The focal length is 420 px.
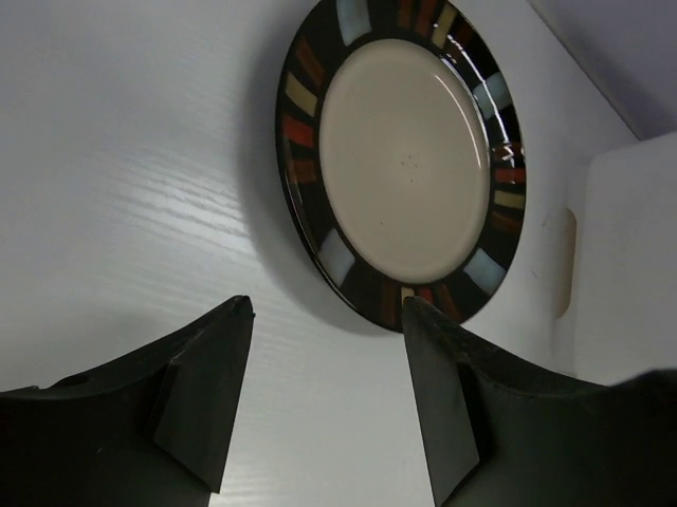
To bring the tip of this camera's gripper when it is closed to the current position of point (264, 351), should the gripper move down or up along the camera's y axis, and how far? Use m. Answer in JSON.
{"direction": "down", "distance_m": 0.032}

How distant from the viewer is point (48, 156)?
0.541ft

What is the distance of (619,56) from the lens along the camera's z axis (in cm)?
45.1

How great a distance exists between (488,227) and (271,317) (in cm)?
18.2

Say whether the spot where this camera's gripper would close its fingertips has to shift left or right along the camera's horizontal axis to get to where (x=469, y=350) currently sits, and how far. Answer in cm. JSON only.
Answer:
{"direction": "right", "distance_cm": 3.4}

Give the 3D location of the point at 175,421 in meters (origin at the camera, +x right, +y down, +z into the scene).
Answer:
(-0.033, 0.032, 0.082)

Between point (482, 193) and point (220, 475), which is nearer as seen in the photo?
point (220, 475)

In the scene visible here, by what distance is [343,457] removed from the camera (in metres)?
0.250

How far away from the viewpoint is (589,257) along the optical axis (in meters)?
0.382

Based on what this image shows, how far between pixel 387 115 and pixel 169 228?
150mm

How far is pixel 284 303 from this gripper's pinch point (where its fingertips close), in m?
0.082

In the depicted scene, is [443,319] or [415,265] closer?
[443,319]

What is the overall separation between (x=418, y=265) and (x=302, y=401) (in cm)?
11.4

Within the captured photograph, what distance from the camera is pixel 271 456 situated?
221mm

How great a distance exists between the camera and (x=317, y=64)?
21.7cm

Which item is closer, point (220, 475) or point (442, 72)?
point (220, 475)

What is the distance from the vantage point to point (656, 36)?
16.57 inches

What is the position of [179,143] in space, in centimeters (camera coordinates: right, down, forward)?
(-7.7, -5.5, 19.5)

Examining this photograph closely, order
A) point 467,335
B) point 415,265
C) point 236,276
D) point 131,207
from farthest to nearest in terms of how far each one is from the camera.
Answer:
point 415,265 → point 236,276 → point 131,207 → point 467,335

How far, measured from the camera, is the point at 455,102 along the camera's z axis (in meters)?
0.299

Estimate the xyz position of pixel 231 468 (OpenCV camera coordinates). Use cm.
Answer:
(-5.6, 10.6, 20.8)

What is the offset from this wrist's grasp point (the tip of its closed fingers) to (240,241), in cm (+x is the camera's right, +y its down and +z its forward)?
(-4.6, -2.6, 6.3)

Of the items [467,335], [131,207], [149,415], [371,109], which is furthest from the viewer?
[371,109]

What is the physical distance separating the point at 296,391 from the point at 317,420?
24 millimetres

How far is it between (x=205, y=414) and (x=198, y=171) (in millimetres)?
134

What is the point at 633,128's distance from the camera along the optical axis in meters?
0.531
